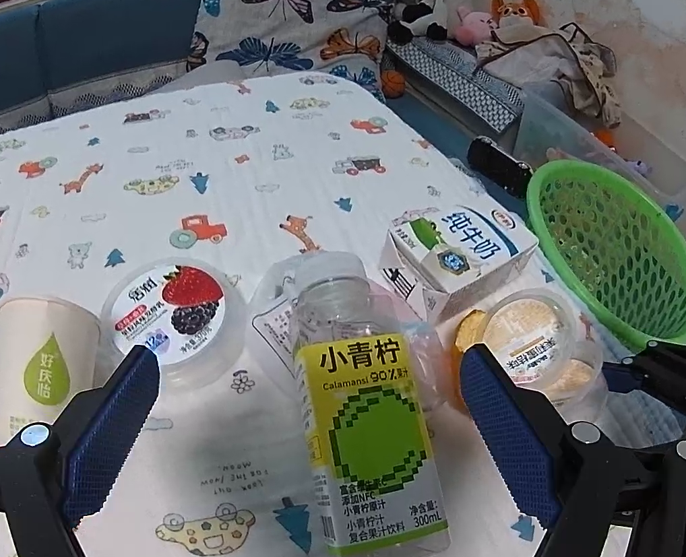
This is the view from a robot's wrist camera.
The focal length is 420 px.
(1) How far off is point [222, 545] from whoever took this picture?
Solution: Somewhere near 172 millimeters.
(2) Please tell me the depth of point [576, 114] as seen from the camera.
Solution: The depth is 921 millimeters.
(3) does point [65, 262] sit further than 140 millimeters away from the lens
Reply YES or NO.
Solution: YES
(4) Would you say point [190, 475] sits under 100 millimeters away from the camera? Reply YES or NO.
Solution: NO
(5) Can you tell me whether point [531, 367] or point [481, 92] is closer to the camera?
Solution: Point [531, 367] sits closer.
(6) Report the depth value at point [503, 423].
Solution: I'd estimate 91 millimeters.
